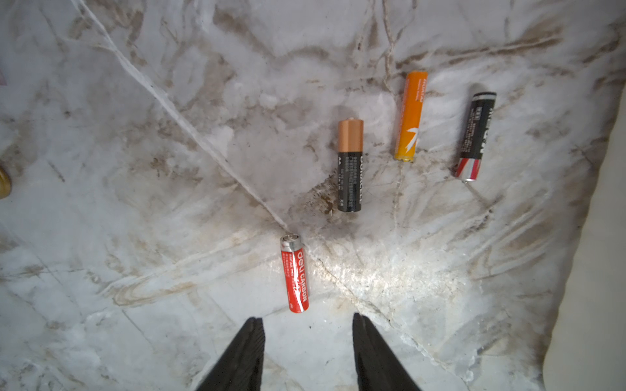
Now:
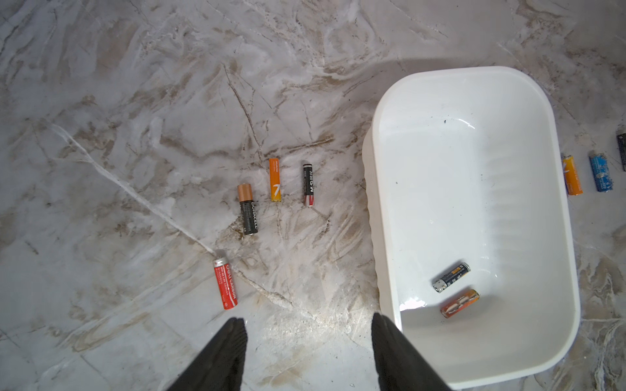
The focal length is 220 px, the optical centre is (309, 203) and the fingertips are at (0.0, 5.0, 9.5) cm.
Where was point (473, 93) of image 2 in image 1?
out of view
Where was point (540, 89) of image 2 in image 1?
out of view
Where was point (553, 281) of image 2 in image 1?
out of view
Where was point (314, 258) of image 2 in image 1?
[445, 267]
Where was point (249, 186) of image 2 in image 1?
[360, 124]
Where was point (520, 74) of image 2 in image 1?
out of view
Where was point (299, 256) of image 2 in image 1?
[419, 259]
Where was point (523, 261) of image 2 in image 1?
out of view
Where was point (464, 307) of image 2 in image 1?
out of view
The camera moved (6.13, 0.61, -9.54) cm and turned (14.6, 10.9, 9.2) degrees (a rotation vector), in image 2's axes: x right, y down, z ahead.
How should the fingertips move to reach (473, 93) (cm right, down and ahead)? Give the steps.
In image 1: out of view, so can't triangulate
Depth by eye ~ 21.0 cm
Right of the camera ~ 15.6 cm
Down from the camera ~ -9.9 cm
Offset = (right, down, depth) - fingertips = (15.6, -9.9, 21.0) - (0.0, 5.0, 9.5) = (15.6, -14.9, 11.5) cm
Between the fingers? no
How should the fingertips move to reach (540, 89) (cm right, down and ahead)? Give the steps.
In image 1: out of view, so can't triangulate
Depth by eye ~ 19.2 cm
Right of the camera ~ 20.1 cm
Down from the camera ~ -9.4 cm
Offset = (right, down, depth) - fingertips = (20.1, -9.4, 19.2) - (0.0, 5.0, 9.5) = (20.1, -14.4, 9.7) cm
Between the fingers? no
